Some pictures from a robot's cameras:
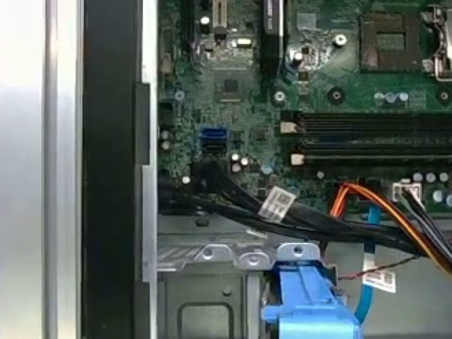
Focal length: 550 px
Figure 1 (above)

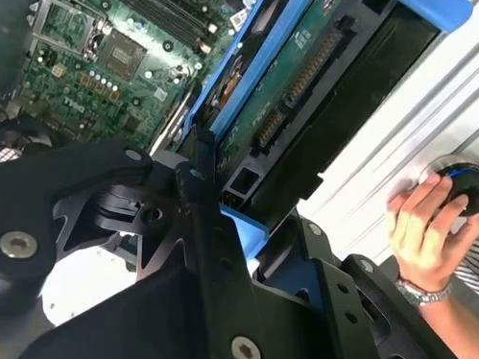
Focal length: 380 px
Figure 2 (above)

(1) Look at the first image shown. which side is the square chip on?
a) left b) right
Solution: b) right
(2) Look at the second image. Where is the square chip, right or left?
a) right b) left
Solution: b) left
